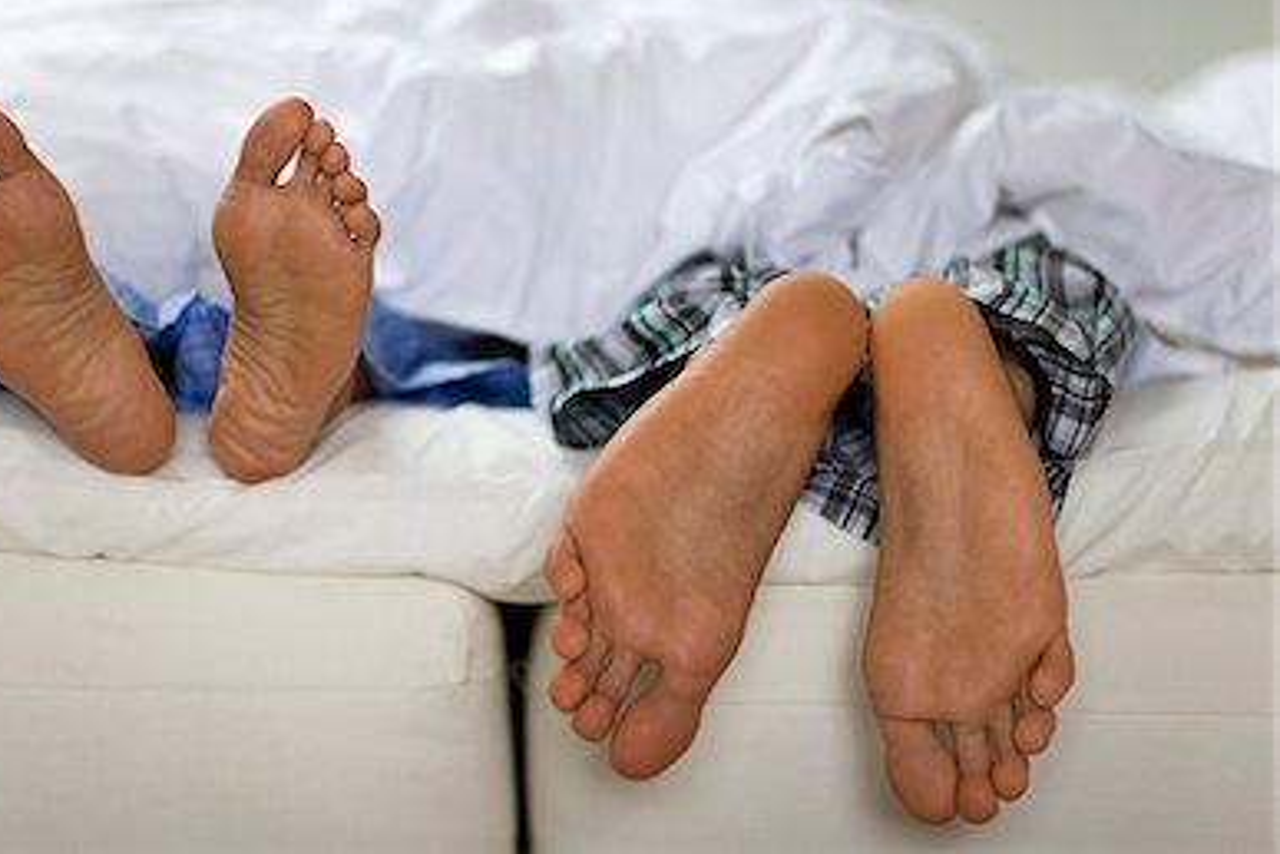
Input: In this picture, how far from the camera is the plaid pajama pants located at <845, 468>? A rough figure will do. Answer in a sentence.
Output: Its depth is about 1.3 m.
